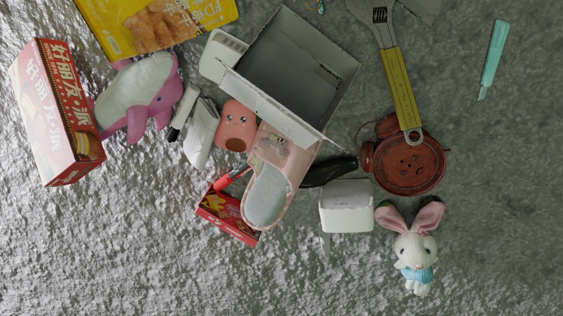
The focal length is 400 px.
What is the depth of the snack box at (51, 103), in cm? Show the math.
Edges: (31, 38), (78, 179)
Physical size ≈ 26.2 cm
Size in pixels = sqrt((78 - 31)^2 + (179 - 38)^2) = 149 px
Distance = focal length * physical size / size in pixels = 400 * 26.2 / 149 = 70.3 cm
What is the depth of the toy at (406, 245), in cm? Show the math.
Edges: (424, 199), (424, 295)
Physical size ≈ 18.3 cm
Size in pixels = 295 - 199 = 96 px
Distance = focal length * physical size / size in pixels = 400 * 18.3 / 96 = 76.2 cm
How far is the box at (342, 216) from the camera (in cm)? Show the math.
Edges: (328, 182), (328, 256)
Physical size ≈ 13.9 cm
Size in pixels = 256 - 182 = 74 px
Distance = focal length * physical size / size in pixels = 400 * 13.9 / 74 = 75.1 cm
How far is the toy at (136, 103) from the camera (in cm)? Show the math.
Edges: (88, 98), (181, 98)
Physical size ≈ 16.8 cm
Size in pixels = 181 - 88 = 93 px
Distance = focal length * physical size / size in pixels = 400 * 16.8 / 93 = 72.3 cm
